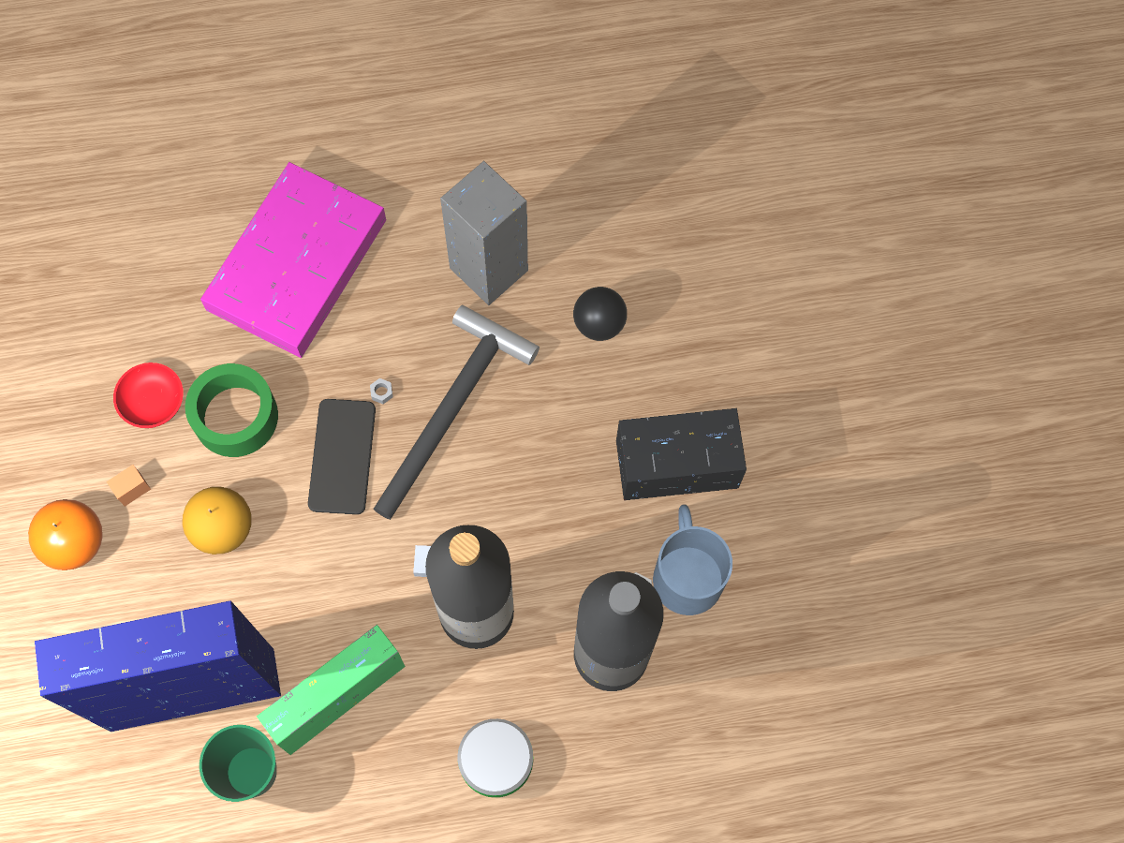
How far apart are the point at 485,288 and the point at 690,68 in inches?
17.09

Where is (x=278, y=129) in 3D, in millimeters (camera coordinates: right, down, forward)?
(-370, -381, 2046)

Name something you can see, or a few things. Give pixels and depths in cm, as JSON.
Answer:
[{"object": "box", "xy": [486, 232], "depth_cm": 178.5}, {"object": "bottle", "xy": [471, 585], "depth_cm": 158.8}]

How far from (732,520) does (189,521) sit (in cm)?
63.8

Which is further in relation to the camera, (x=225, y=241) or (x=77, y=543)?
(x=225, y=241)

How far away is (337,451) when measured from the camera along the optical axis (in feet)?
6.224

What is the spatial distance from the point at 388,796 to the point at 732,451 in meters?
0.558

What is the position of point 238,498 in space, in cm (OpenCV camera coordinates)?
(-37.7, 9.0, 182.7)

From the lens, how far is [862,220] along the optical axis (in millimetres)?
2014

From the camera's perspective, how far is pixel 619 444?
1.866m

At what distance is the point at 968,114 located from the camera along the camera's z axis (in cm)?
206.6

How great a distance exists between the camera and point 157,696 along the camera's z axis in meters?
1.663

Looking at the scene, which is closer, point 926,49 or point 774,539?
point 774,539

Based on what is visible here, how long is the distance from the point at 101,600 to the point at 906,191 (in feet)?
3.692

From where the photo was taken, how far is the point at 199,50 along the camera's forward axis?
2.082 metres

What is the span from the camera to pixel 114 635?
156.0cm

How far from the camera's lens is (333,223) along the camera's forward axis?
1961 millimetres
